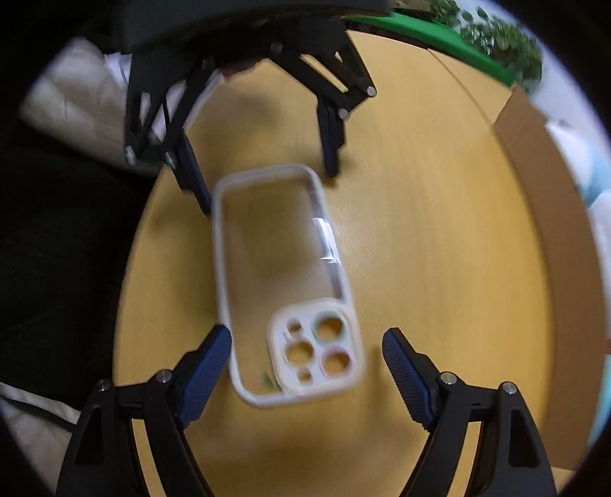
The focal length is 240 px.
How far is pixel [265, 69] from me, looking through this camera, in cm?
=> Approx. 21.7 cm
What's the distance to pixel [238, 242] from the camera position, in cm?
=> Approx. 14.4 cm
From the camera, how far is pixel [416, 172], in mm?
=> Approx. 165 mm
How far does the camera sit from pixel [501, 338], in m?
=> Approx. 0.121 m
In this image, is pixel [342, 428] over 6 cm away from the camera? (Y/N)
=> Y
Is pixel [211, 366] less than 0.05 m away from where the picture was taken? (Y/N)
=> N
